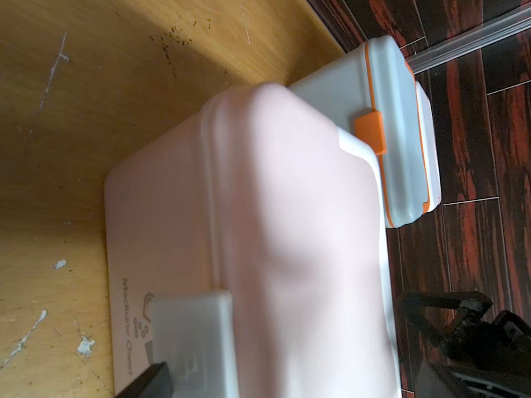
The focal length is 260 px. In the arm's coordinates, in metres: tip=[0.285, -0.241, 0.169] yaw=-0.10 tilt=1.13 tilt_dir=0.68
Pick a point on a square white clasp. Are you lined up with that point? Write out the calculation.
Square white clasp: pixel (195, 355)
Going straight down, the gripper lands at: (290, 376)
Offset right in the picture ≈ -0.018 m
Offset up in the picture ≈ 0.005 m
Picture right, in the arm's axes = (cos(yaw), sin(yaw)) = (cos(-0.10), sin(-0.10)) = (0.995, -0.100)
Picture up, in the arm's axes = (-sin(yaw), cos(yaw)) = (0.100, 0.995)
Move = offset right × picture right + offset up × picture up = -0.018 × (0.995, -0.100) + 0.005 × (0.100, 0.995) = (-0.017, 0.007) m
Goal = tip + move = (0.285, -0.241) + (-0.017, 0.007) = (0.268, -0.234) m
Length of the move = √((-0.017)² + 0.007²) = 0.018 m
Lined up (within 0.02 m)? 0.018 < 0.02, so yes
